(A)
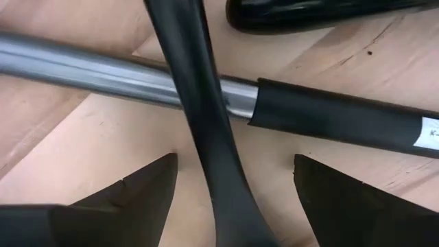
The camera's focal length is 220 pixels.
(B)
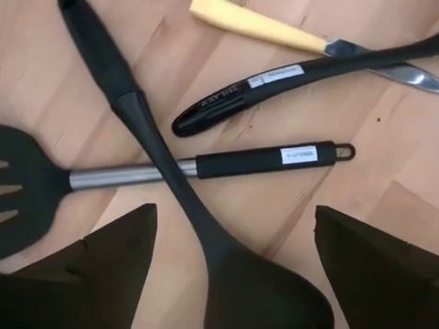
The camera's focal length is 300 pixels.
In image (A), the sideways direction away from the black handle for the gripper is left.
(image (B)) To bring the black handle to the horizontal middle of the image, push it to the left.
